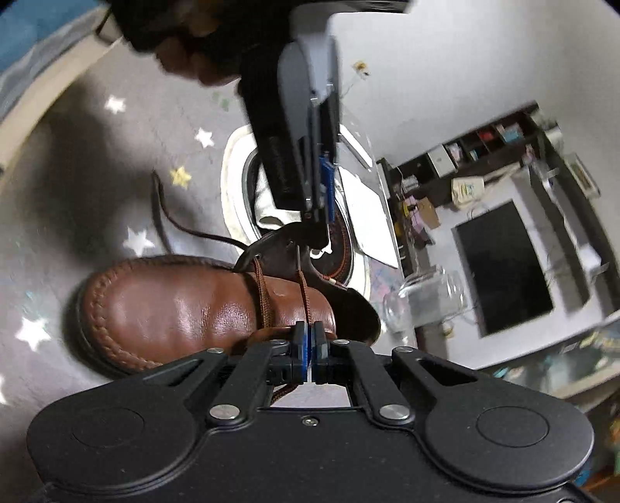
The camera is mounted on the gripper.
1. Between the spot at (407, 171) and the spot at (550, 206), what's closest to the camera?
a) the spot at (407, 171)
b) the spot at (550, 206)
b) the spot at (550, 206)
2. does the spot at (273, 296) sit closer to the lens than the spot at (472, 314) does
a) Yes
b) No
a) Yes
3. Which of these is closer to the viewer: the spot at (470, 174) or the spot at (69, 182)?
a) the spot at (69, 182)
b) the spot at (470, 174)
a) the spot at (69, 182)
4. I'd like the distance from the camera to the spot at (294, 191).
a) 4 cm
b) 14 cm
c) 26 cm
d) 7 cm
b) 14 cm
